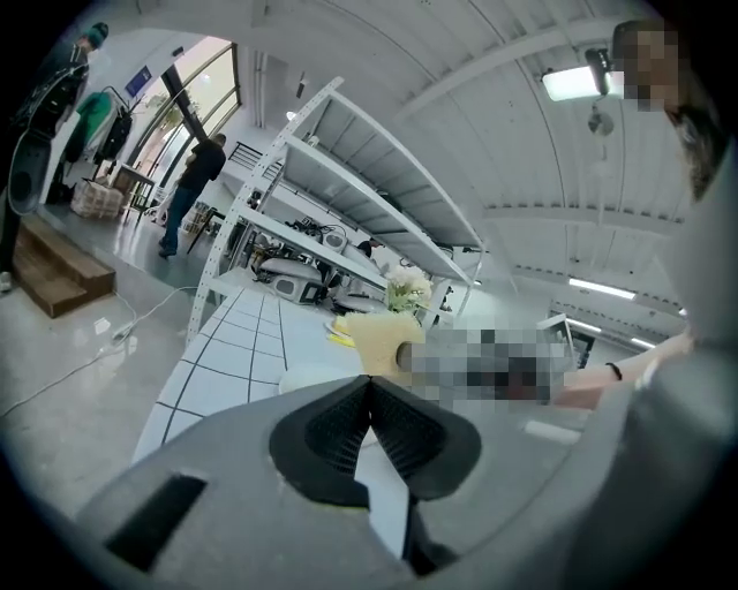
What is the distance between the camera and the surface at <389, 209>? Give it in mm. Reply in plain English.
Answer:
995 mm.
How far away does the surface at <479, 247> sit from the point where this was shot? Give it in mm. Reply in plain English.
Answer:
1675 mm from the camera.
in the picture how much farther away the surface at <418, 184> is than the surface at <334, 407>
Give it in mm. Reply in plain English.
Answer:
1168 mm, approximately.
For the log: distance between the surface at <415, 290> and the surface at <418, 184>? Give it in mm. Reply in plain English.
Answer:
Estimated: 1141 mm.
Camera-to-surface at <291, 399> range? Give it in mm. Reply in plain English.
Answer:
Somewhere near 68 mm.
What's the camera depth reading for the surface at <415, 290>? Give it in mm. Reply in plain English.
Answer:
521 mm.
